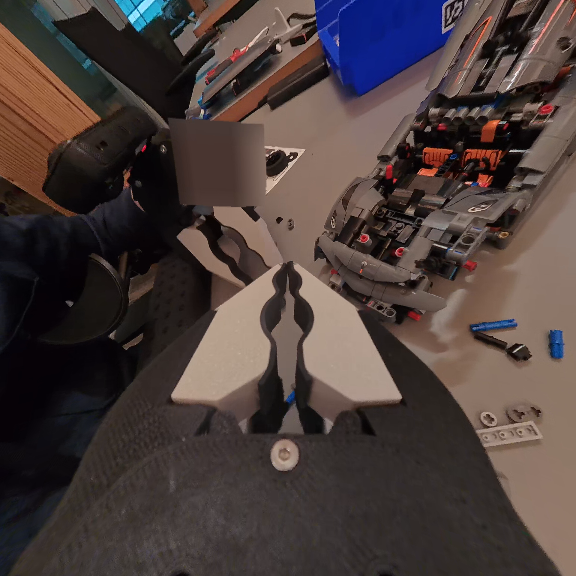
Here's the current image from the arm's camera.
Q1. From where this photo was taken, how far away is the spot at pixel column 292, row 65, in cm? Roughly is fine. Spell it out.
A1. Fifty-one centimetres

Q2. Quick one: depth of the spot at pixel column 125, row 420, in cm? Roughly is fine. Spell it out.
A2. Six centimetres

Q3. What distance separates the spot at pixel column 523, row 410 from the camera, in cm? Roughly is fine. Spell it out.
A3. Thirteen centimetres

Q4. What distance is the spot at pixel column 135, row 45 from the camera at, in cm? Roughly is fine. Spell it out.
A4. One hundred thirteen centimetres

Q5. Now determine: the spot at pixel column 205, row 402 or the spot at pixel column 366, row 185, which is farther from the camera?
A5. The spot at pixel column 366, row 185

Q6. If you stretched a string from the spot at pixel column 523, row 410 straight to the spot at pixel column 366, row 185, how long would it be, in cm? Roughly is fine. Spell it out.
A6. Eighteen centimetres

